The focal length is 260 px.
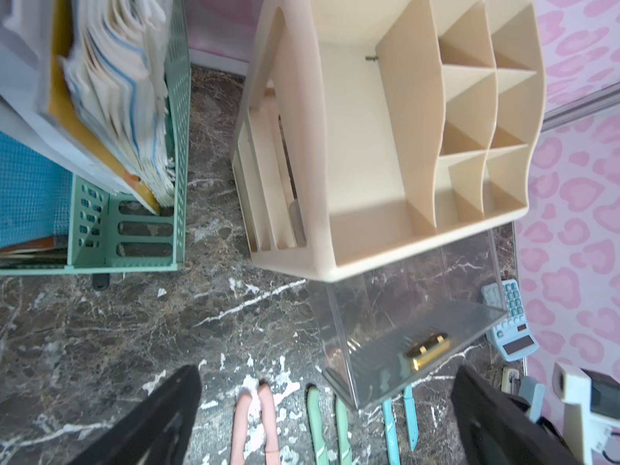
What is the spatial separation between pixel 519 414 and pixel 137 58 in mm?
176

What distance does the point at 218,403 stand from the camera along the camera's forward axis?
35.3 cm

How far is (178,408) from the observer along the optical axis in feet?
0.275

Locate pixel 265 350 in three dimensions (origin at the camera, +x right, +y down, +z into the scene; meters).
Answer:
(-0.063, 0.158, 0.380)

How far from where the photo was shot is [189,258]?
1.162ft

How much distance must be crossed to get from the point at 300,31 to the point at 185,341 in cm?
35.1

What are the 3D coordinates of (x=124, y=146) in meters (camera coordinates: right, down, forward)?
(-0.105, -0.046, 0.155)

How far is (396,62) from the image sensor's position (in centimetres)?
18.1

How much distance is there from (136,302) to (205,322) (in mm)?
83

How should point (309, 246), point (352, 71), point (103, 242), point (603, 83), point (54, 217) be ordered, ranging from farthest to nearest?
point (603, 83)
point (103, 242)
point (54, 217)
point (352, 71)
point (309, 246)

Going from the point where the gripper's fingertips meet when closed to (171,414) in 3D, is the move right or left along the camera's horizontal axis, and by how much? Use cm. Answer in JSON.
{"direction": "left", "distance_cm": 4.7}

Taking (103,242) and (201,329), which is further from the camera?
(201,329)

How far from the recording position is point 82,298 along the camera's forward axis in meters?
0.313

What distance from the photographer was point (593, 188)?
1.782 feet

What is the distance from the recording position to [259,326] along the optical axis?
0.379 metres

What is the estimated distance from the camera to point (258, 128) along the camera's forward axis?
22.4 centimetres

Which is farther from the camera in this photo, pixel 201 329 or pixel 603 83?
pixel 603 83

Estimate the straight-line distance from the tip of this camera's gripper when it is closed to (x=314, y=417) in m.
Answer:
0.362

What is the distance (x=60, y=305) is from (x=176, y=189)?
18.5 centimetres

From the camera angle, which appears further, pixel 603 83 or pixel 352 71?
pixel 603 83

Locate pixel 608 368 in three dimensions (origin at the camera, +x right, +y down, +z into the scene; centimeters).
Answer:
(65.2, 27.7, 52.8)

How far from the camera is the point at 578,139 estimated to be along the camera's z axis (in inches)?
22.14

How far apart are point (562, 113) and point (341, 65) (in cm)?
69.8

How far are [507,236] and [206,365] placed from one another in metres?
0.685

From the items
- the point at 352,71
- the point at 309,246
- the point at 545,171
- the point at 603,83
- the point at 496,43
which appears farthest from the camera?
the point at 545,171

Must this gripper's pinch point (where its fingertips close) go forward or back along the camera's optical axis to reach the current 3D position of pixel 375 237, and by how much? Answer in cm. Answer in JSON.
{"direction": "forward", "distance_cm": 8.9}

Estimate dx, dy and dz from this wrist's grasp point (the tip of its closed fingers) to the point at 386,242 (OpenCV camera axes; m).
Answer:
(0.050, -0.043, 0.092)
